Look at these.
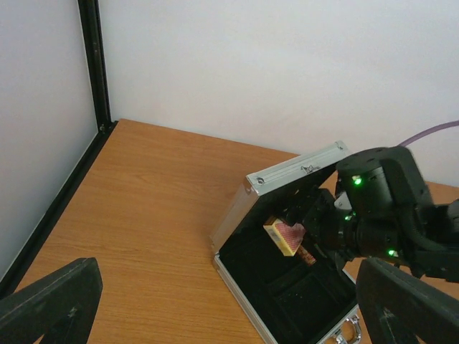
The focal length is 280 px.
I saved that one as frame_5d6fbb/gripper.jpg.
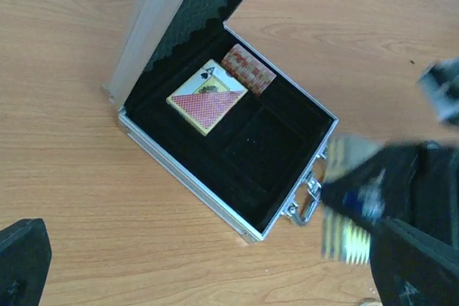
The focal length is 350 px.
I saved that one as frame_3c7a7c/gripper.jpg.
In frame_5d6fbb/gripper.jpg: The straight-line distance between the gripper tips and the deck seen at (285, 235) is 361 mm.
